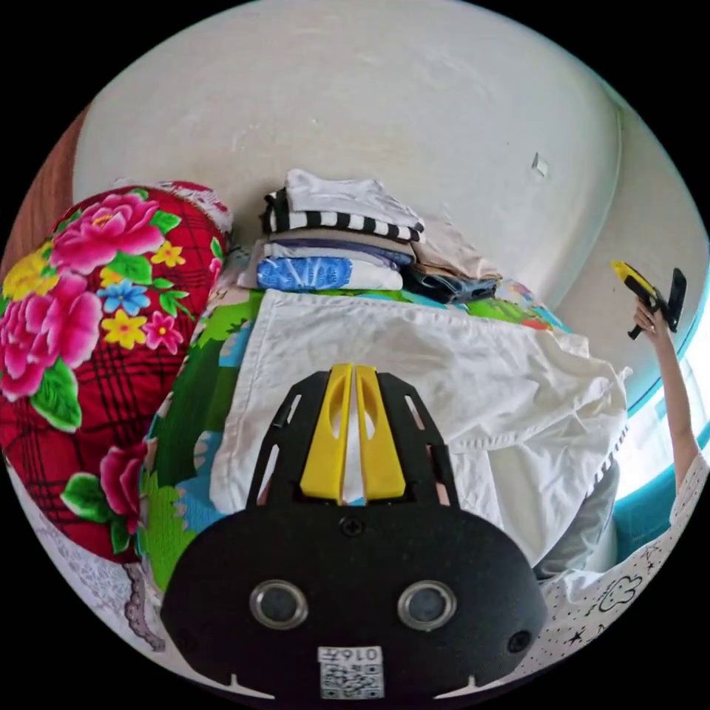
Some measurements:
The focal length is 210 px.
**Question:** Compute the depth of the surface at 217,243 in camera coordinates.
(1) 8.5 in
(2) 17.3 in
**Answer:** 2

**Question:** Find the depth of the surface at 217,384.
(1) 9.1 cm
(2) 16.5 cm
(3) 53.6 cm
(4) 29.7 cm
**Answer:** 4

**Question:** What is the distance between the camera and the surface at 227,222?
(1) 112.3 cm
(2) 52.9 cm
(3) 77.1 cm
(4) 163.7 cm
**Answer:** 2

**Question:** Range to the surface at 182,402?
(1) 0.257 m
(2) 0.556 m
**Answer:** 1

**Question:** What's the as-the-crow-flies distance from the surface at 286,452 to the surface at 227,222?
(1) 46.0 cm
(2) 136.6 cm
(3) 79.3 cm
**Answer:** 3

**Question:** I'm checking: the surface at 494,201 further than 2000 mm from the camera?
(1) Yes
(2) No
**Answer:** 2

